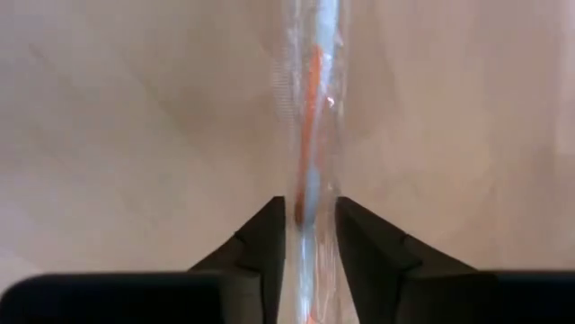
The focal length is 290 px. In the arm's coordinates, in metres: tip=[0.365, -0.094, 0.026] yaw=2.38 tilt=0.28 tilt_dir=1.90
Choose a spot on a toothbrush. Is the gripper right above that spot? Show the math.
Toothbrush: pixel (308, 193)
Spot straight below the gripper: (290, 165)
Gap right in the picture ≈ 0.010 m
Gap up in the picture ≈ -0.016 m
Picture right, in the arm's axes = (cos(yaw), sin(yaw)) = (cos(2.38), sin(2.38)) = (-0.724, 0.690)
Picture up, in the arm's axes = (-sin(yaw), cos(yaw)) = (-0.690, -0.724)
Move = gap right * picture right + gap up * picture up = 0.010 * (-0.724, 0.690) + (-0.016) * (-0.690, -0.724) = (0.004, 0.018) m
New position = tip + move = (0.365, -0.094) + (0.004, 0.018) = (0.369, -0.076) m
Length of the move = sqrt(0.004^2 + 0.018^2) = 0.018 m
Lined up (within 0.02 m)? 0.018 < 0.02, so yes
